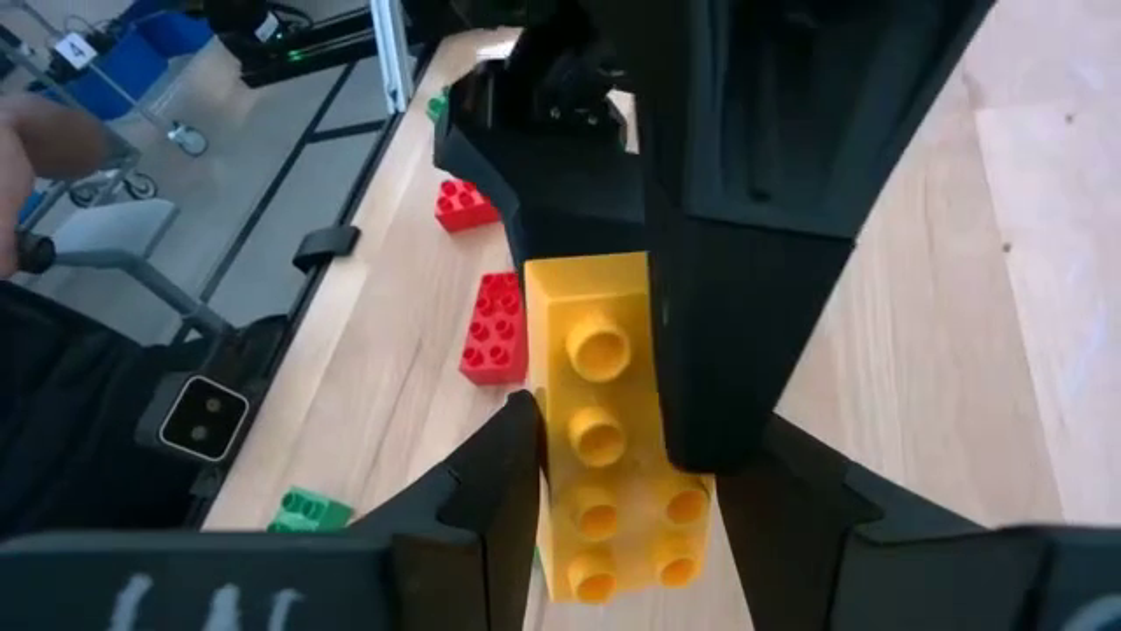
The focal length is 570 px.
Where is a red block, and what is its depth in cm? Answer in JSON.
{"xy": [496, 349], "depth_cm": 30.1}
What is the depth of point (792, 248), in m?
0.069
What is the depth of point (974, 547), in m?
0.042
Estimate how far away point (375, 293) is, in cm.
39.3
